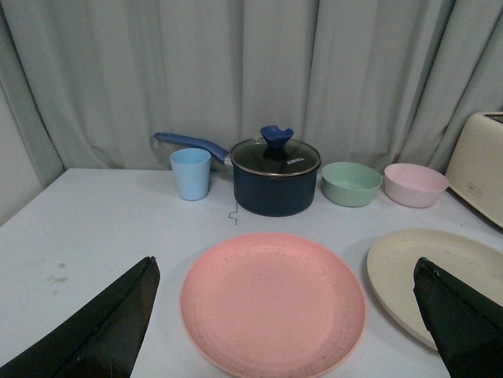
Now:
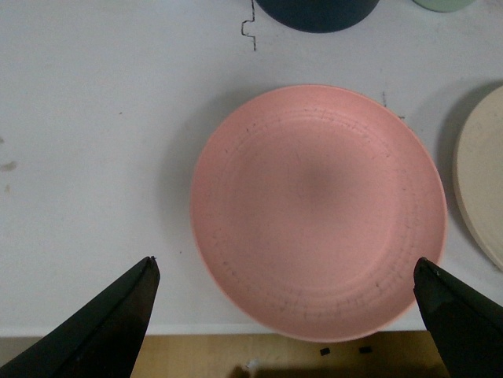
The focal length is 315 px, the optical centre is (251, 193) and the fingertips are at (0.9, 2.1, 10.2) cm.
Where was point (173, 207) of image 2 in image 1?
[167, 306]
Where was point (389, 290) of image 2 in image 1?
[332, 359]
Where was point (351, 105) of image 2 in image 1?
[296, 245]
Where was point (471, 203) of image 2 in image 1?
[392, 303]
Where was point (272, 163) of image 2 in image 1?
[241, 278]
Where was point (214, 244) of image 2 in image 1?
[193, 323]
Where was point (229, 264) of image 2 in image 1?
[202, 337]
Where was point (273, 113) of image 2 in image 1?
[244, 250]
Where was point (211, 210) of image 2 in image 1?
[194, 303]
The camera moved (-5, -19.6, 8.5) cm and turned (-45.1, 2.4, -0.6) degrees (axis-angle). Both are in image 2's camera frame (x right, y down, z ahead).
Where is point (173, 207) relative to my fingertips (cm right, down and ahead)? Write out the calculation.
Same point in image 1: (167, 306)
Lens distortion: small
With the camera's turn undone = (167, 306) rotated by (45.1, -2.4, 0.6) degrees = (148, 42)
Disparity in y = 42 − 207 = -165 px
Pixels from centre = 42 − 193 = -151 px
Depth = (focal length × move down − pixels from centre × move ahead) / disparity = (315 × (-19.6) − (-151) × 8.5) / (-165) = (-6174 − (-1283.5)) / (-165) = -4890.5 / (-165) = 29.6 cm
Right of the camera = (x − centre x) × depth / focal length = (173 − 251) × 29.6 / 315 = -7.3 cm
Down from the camera = (y − centre y) × depth / focal length = (207 − 193) × 29.6 / 315 = 1.3 cm
Offset = (right, down, depth) − fingertips = (-7.3, 1.3, 29.6) − (0.9, 2.1, 10.2) = (-8.2, -0.8, 19.4) cm
Between the fingers? no
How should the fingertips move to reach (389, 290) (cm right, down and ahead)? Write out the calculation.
Same point in image 1: (332, 359)
Lens distortion: small
With the camera's turn undone = (332, 359) rotated by (45.1, -2.4, 0.6) degrees = (312, 95)
Disparity in y = 95 − 290 = -195 px
Pixels from centre = 95 − 193 = -98 px
Depth = (focal length × move down − pixels from centre × move ahead) / disparity = (315 × (-19.6) − (-98) × 8.5) / (-195) = (-6174 − (-833)) / (-195) = -5341 / (-195) = 27.4 cm
Right of the camera = (x − centre x) × depth / focal length = (389 − 251) × 27.4 / 315 = 12.0 cm
Down from the camera = (y − centre y) × depth / focal length = (290 − 193) × 27.4 / 315 = 8.4 cm
Offset = (right, down, depth) − fingertips = (12.0, 8.4, 27.4) − (0.9, 2.1, 10.2) = (11.1, 6.3, 17.2) cm
Between the fingers? no
